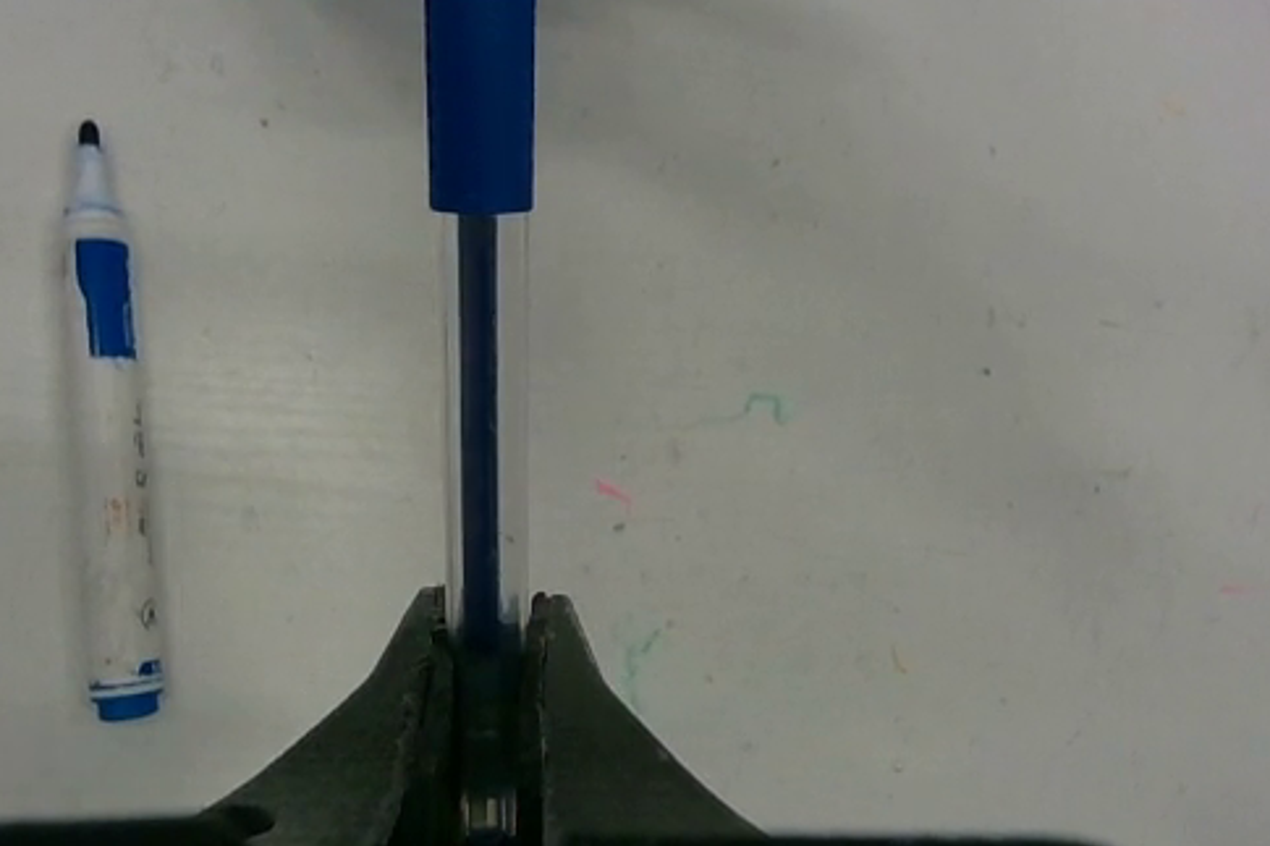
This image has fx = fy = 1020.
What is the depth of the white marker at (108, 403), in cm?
23.6
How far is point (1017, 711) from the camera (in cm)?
34.7
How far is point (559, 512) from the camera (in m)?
0.285
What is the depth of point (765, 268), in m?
0.327
